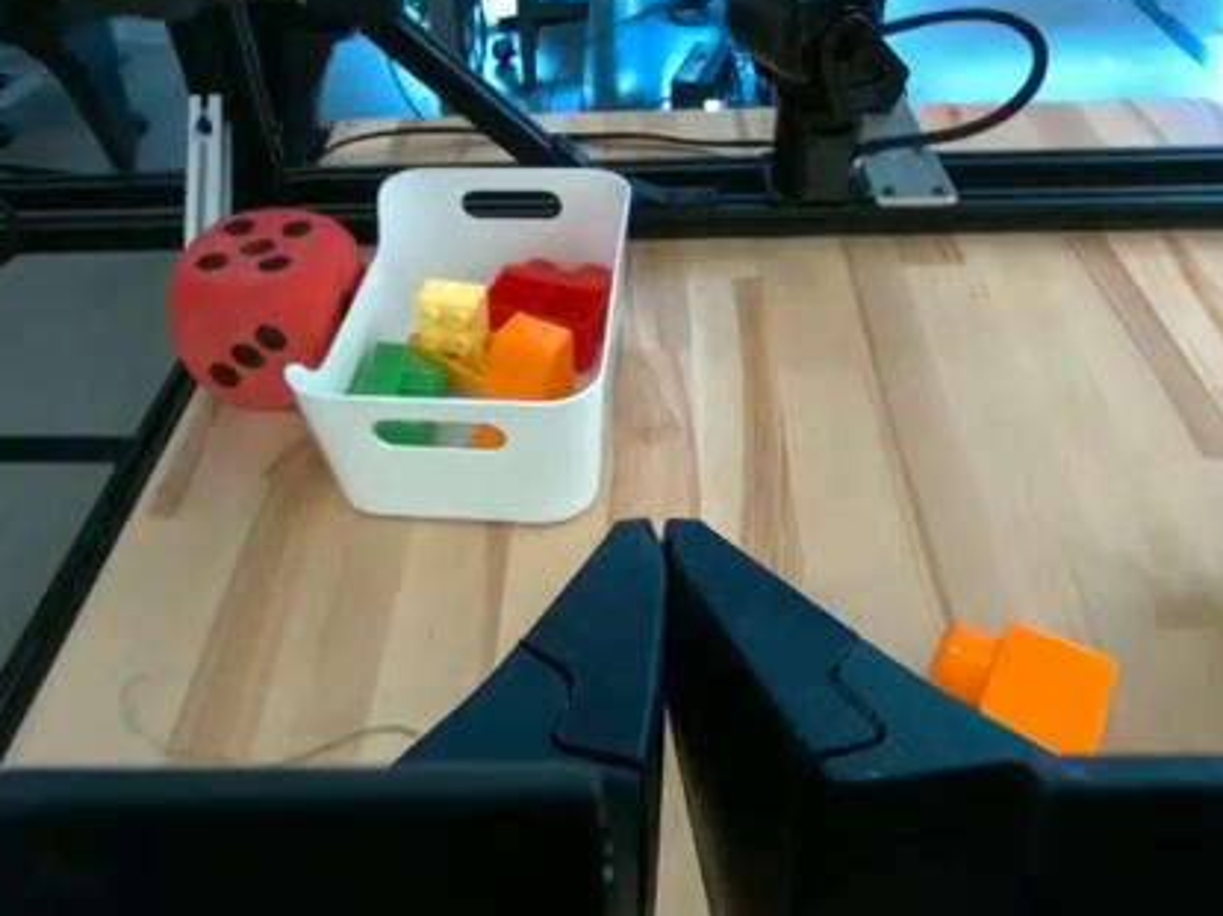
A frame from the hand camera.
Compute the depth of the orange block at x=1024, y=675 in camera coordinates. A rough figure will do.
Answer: 34 centimetres or so.
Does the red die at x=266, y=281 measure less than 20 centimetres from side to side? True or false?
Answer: True
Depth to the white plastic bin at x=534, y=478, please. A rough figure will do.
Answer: Its depth is about 42 centimetres.
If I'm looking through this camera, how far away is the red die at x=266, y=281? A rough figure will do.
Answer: Its depth is about 46 centimetres.
